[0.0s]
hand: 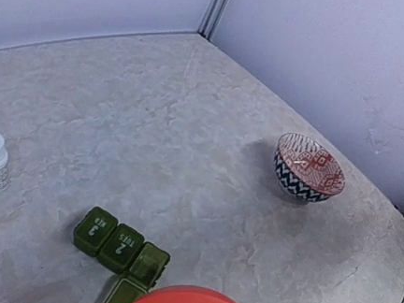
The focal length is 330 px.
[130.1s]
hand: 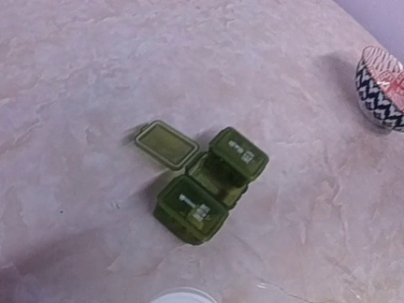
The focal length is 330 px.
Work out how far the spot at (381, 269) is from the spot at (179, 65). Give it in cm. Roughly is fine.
26 cm
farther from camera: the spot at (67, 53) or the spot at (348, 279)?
the spot at (67, 53)
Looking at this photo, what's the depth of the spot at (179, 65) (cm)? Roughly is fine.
30 cm
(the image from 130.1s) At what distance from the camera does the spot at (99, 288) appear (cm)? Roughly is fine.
18 cm
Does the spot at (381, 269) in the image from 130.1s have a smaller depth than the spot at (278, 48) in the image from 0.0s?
yes
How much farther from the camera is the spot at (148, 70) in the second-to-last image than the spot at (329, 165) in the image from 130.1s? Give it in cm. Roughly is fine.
28 cm
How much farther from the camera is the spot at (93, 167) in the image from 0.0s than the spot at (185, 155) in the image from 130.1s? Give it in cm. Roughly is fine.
14 cm
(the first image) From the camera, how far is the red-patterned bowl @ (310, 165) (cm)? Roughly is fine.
51 cm
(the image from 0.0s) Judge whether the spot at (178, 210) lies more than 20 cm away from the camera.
yes
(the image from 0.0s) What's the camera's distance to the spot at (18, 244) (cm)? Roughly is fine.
26 cm
